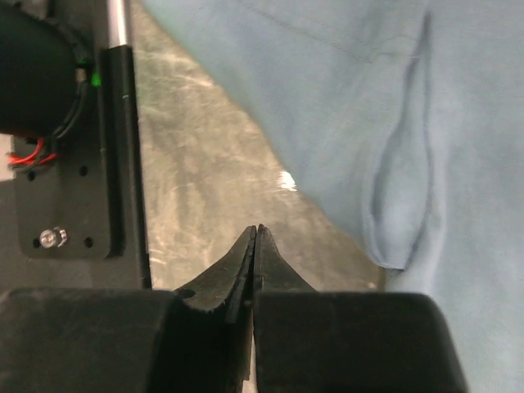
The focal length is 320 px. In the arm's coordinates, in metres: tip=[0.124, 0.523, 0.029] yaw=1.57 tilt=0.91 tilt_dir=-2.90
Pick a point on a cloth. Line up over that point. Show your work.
Cloth: at (386, 102)
Going straight down, the gripper lands at: (263, 232)
Offset right in the picture: about 0.057 m
Offset up in the picture: about 0.058 m
Picture right, in the arm's axes = (cos(yaw), sin(yaw)) = (cos(1.57), sin(1.57)) = (0.001, 1.000)
Picture up, in the arm's axes = (-sin(yaw), cos(yaw)) = (-1.000, 0.001)
Move = offset right * picture right + offset up * picture up = 0.057 * (0.001, 1.000) + 0.058 * (-1.000, 0.001) = (-0.058, 0.057) m
Target = tip + move = (0.124, 0.523) + (-0.058, 0.057) = (0.066, 0.580) m
Distance to move = sqrt((-0.058)^2 + 0.057^2) = 0.081 m
Already lined up (within 0.02 m)? 0.081 >= 0.02, so no
